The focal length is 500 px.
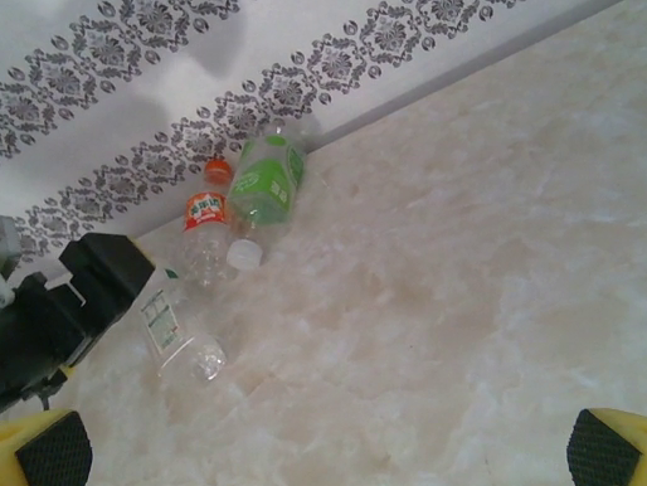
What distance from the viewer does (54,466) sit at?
83mm

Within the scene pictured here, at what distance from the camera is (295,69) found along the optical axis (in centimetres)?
50.4

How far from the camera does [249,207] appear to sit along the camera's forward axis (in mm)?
486

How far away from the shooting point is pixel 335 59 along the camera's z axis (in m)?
0.500

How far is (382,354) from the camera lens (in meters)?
0.391

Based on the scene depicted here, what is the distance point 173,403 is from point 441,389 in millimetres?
264

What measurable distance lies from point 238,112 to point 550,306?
0.368m

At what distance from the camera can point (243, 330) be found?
47.7 centimetres

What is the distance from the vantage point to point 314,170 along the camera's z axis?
54.7cm

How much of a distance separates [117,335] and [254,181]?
0.251 m

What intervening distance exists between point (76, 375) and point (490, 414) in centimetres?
46.7

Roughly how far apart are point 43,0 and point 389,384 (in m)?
0.437

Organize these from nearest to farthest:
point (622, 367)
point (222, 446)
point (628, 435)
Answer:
point (628, 435), point (622, 367), point (222, 446)

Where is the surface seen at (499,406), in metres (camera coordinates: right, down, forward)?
(0.117, 0.109, 0.328)

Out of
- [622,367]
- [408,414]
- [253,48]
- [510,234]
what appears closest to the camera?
[622,367]

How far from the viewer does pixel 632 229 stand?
34.4 centimetres

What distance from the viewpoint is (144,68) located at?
48.8cm

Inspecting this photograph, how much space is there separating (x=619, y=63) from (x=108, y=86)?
477 mm

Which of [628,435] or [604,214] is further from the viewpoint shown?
[604,214]

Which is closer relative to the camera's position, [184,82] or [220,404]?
[220,404]

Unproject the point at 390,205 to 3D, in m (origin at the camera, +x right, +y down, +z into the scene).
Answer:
(0.063, -0.035, 0.466)

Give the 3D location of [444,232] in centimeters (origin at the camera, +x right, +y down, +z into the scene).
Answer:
(10.3, -0.9, 42.1)

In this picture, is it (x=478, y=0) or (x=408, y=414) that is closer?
(x=408, y=414)
